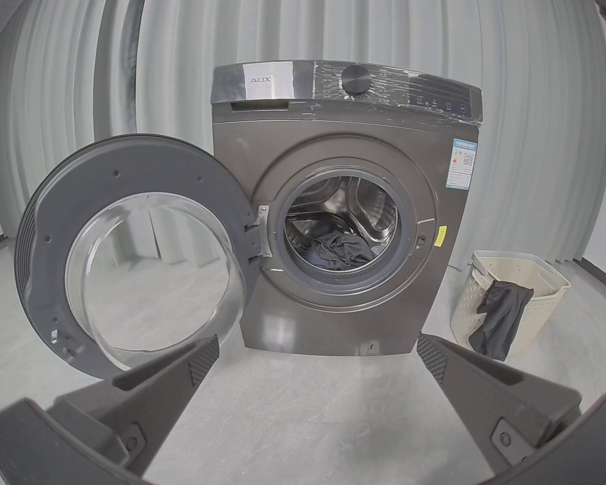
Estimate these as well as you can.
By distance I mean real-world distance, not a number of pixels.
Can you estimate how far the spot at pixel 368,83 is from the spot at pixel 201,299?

roughly 40.6 in

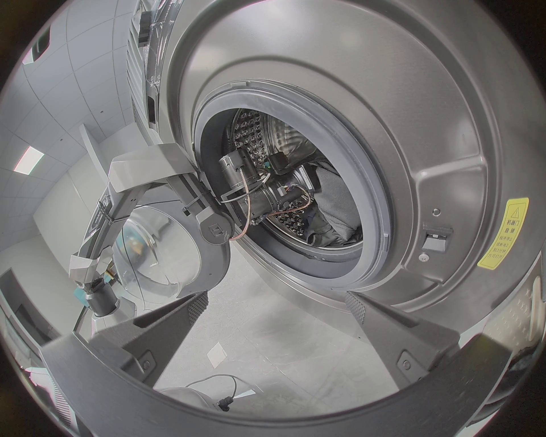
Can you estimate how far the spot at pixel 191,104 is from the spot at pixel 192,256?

roughly 14.7 in

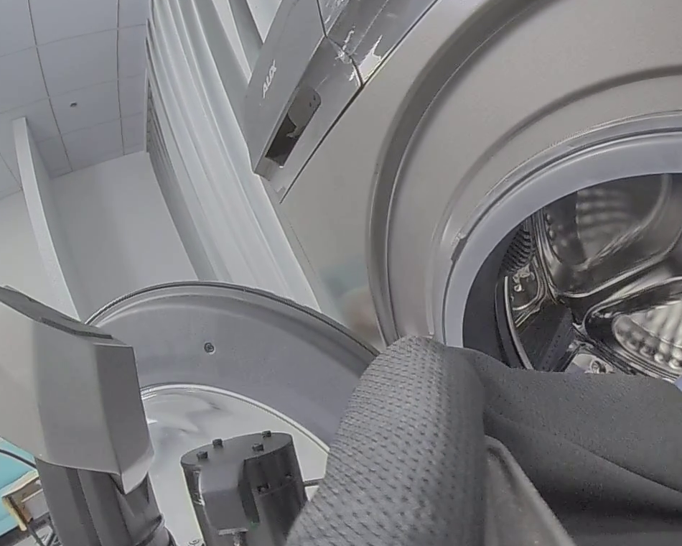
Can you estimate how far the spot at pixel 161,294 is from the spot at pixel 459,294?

roughly 10.4 in

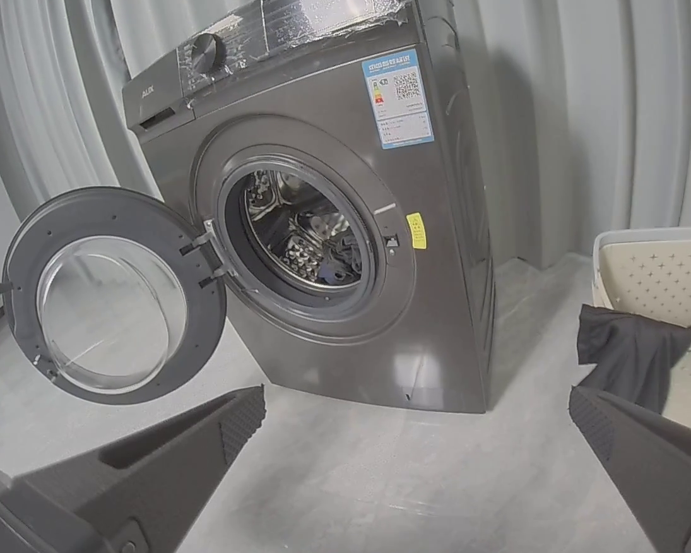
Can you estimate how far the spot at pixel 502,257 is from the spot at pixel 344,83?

roughly 35.2 in

